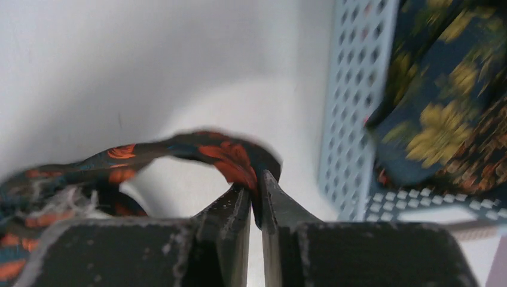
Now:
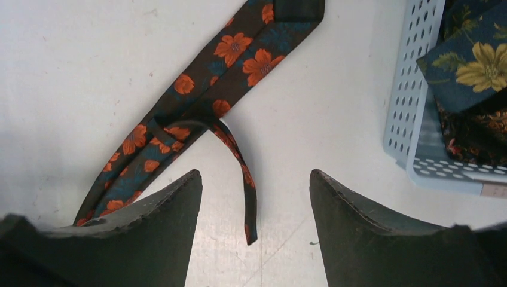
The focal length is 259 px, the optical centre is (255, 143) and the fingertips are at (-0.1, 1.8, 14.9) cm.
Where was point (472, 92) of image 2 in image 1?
[420, 169]
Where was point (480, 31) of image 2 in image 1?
[427, 93]
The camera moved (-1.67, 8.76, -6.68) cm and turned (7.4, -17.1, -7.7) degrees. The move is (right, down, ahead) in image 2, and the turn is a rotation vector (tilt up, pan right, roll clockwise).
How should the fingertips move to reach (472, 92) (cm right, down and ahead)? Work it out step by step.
In image 1: (420, 169)
Lens distortion: small
Corrected for the turn = (420, 169) rotated by (-7.4, 17.1, 7.7) degrees = (558, 253)
Parallax in y = 253 - 92 = 161 px
Pixels from centre = 253 - 143 = 110 px
Depth = (focal length · move down - pixels from centre · move ahead) / parallax = (259 · 8.76 - 110 · (-6.68)) / 161 = (2268.84 - (-734.8)) / 161 = 3003.64 / 161 = 18.7 cm
Right of the camera ≈ 15.9 cm
Down from the camera ≈ -3.7 cm
From the fingertips = (right, down, depth) - fingertips = (15.9, -3.7, 18.7) - (-0.1, 1.8, 14.9) = (16.0, -5.5, 3.8) cm
Is that point where the fingertips would close? no
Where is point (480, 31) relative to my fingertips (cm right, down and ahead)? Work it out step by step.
In image 1: (427, 93)
Lens distortion: small
Corrected for the turn = (427, 93) rotated by (-7.4, 17.1, 7.7) degrees = (572, 154)
Parallax in y = 154 - 31 = 123 px
Pixels from centre = 154 - 143 = 11 px
Depth = (focal length · move down - pixels from centre · move ahead) / parallax = (259 · 8.76 - 11 · (-6.68)) / 123 = (2268.84 - (-73.48)) / 123 = 2342.32 / 123 = 19.0 cm
Right of the camera ≈ 16.8 cm
Down from the camera ≈ -8.3 cm
From the fingertips = (right, down, depth) - fingertips = (16.8, -8.3, 19.0) - (-0.1, 1.8, 14.9) = (16.9, -10.1, 4.1) cm
Is that point where the fingertips would close? no
